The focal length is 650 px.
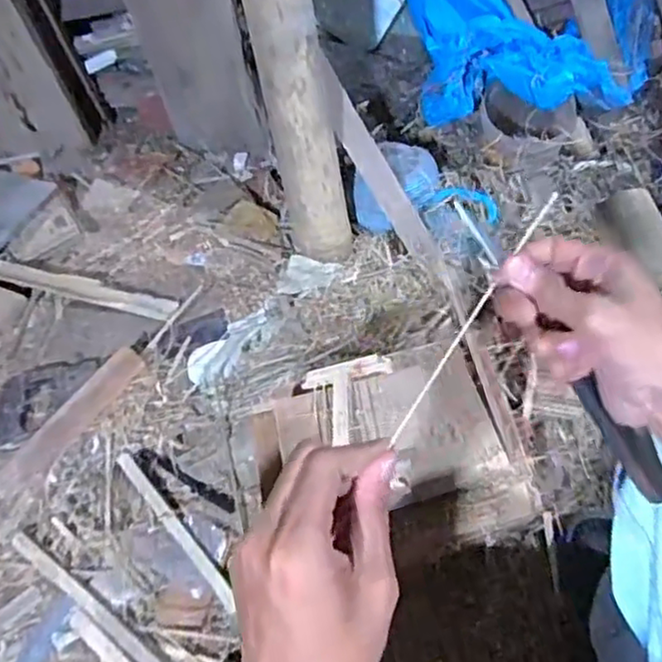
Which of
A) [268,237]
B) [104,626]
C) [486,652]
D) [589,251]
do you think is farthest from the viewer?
[268,237]

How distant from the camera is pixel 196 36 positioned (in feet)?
3.110

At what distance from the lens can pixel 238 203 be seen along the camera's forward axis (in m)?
1.060

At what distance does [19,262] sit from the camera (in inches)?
40.45

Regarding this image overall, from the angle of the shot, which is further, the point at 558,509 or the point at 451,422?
the point at 558,509

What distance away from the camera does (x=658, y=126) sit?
3.155 ft

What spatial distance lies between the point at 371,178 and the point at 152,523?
0.517m

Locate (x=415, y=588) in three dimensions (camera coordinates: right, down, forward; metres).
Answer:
(0.096, 0.271, 0.750)

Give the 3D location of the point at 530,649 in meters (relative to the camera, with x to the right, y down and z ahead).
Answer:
(0.212, 0.325, 0.720)

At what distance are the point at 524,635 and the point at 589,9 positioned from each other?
85.1 cm

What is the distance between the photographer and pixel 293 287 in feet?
3.077

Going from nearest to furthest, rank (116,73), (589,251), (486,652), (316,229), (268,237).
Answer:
(589,251)
(486,652)
(316,229)
(268,237)
(116,73)

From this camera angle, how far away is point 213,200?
3.536ft

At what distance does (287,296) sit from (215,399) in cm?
17.0

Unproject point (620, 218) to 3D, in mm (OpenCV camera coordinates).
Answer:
(362, -141, 768)

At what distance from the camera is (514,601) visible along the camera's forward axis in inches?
28.85

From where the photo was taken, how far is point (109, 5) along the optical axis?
3.496ft

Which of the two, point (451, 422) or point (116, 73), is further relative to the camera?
point (116, 73)

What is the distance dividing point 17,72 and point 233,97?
1.119 feet

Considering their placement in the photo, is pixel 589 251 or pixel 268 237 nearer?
pixel 589 251

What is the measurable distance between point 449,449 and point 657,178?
621mm

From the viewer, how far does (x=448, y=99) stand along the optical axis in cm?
92.2

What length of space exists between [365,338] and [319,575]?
566 millimetres
